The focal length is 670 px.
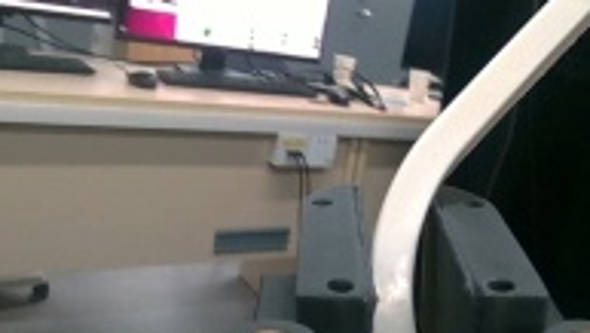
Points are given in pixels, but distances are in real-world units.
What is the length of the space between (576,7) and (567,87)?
1495 mm

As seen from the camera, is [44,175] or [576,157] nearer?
[44,175]

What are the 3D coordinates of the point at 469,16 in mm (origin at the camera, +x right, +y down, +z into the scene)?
(381, -325, 1452)

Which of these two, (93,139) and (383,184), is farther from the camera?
(383,184)

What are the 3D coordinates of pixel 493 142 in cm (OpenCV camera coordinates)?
(45.3, -5.5, 150.0)

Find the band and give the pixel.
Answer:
(401, 282)

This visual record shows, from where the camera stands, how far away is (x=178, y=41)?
1817 millimetres

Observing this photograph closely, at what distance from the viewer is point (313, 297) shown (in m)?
0.08

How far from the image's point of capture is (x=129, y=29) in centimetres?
175.9

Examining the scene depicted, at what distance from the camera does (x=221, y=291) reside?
2185 millimetres

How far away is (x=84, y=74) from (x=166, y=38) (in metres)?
0.28

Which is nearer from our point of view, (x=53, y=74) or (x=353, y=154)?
(x=53, y=74)

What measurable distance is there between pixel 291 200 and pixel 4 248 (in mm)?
677

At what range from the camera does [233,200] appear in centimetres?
163.2

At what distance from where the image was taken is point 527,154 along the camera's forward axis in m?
1.51

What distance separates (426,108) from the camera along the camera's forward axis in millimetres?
1982

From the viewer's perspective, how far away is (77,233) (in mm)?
1484

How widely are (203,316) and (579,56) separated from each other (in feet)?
4.16
